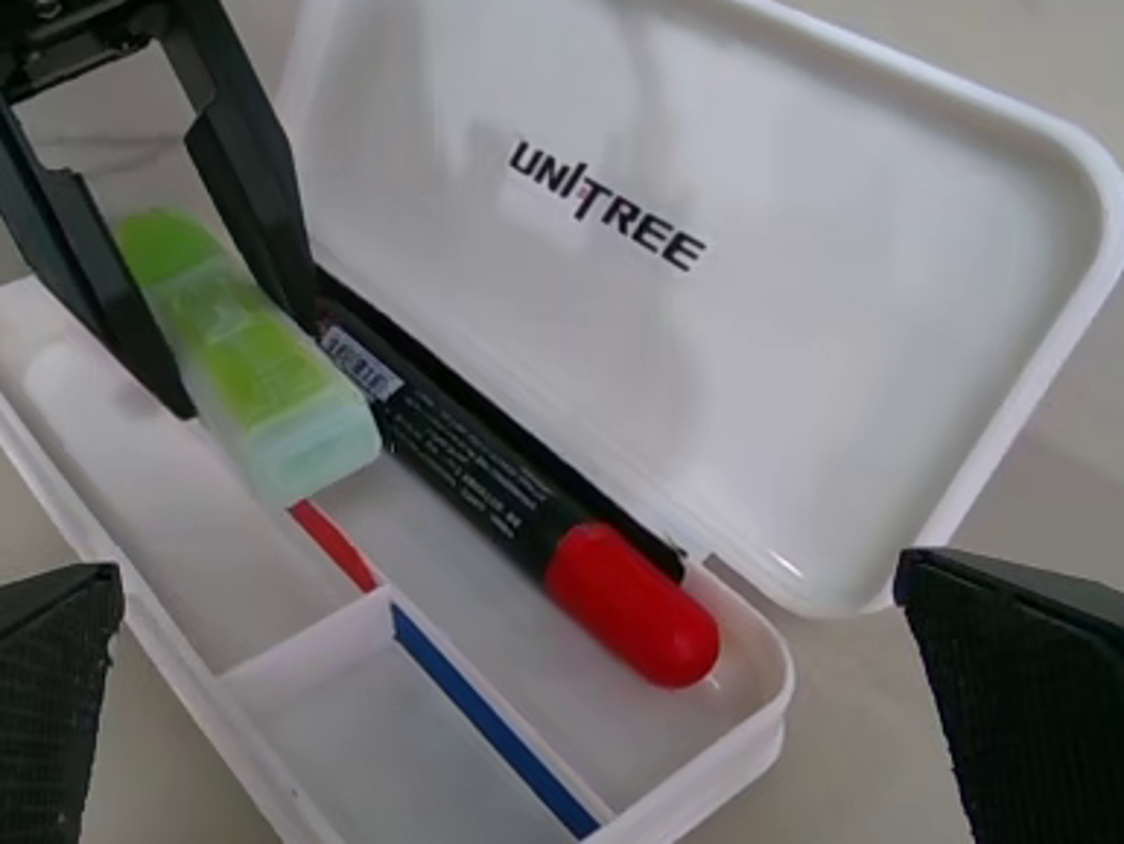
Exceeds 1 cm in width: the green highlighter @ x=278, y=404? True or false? True
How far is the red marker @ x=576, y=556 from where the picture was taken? 21.9 cm
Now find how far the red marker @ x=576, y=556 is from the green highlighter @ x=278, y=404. 6.3 cm
